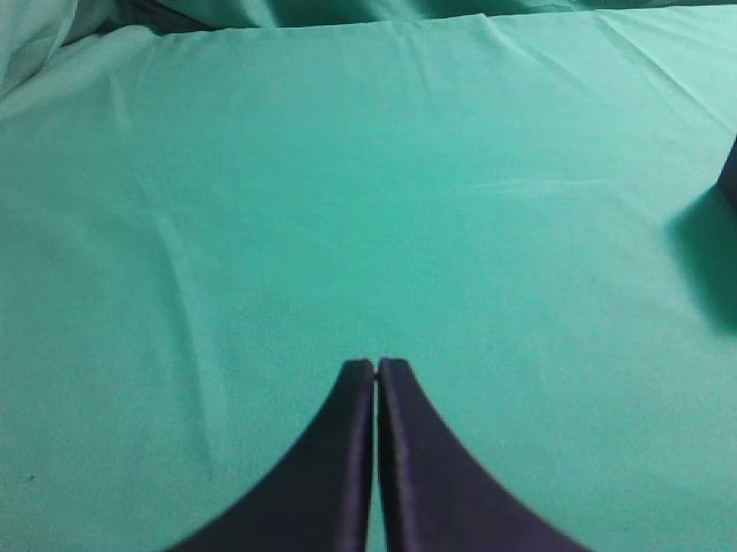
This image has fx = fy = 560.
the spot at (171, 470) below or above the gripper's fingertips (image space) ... below
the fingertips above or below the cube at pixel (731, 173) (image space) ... below
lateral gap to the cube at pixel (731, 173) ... 22.9 centimeters to the right
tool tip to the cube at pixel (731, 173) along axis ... 26.2 centimeters
